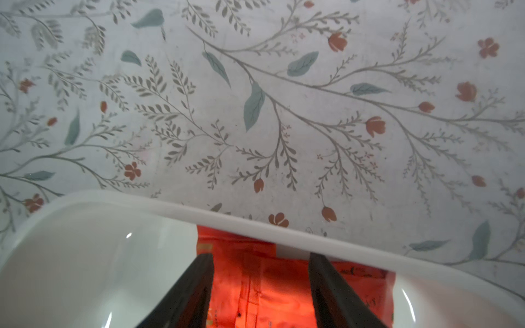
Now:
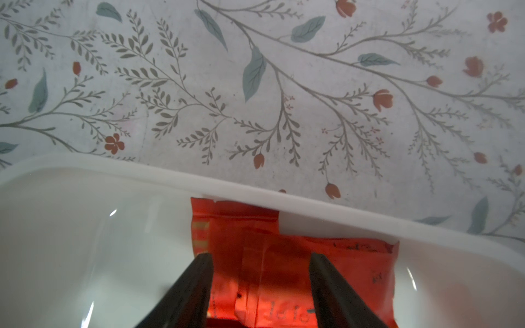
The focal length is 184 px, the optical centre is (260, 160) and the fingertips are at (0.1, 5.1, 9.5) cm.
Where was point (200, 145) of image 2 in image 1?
[206, 171]
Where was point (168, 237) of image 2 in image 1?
[176, 257]
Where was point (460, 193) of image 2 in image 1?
[459, 217]
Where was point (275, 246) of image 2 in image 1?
[272, 268]
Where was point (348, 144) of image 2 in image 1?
[343, 169]
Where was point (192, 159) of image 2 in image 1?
[198, 184]
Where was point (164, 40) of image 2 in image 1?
[175, 79]
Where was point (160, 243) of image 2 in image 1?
[169, 263]
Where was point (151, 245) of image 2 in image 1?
[161, 264]
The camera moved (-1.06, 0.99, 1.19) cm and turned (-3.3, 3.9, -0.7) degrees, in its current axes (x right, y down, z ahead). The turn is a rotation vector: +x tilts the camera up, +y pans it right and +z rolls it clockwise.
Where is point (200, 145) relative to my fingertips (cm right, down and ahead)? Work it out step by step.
In image 1: (206, 171)
Lens distortion: small, but non-square pixels can throw off triangulation
Depth ≈ 13.7 cm
Right of the camera = (x − centre x) × depth ÷ focal length = (200 − 260) × 13.7 ÷ 184 = -4.5 cm
Down from the camera = (y − centre y) × depth ÷ focal length = (145 − 160) × 13.7 ÷ 184 = -1.1 cm
From the fingertips = (right, down, depth) − fingertips = (-4.5, -1.1, 13.7) − (0.1, 5.1, 9.5) = (-4.6, -6.2, 4.2) cm
Between the fingers? no
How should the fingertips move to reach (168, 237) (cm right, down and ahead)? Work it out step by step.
In image 1: (176, 257)
Lens distortion: small
Corrected for the turn = (176, 257) rotated by (3.3, -3.9, 0.7) degrees = (162, 246)
Parallax in y = 246 − 237 = 9 px, too small to triangulate
Depth ≈ 12.8 cm
Right of the camera ≈ -6.4 cm
Down from the camera ≈ 5.0 cm
From the fingertips = (right, down, depth) − fingertips = (-6.4, 5.0, 12.8) − (0.1, 5.1, 9.5) = (-6.5, -0.1, 3.3) cm
Between the fingers? no
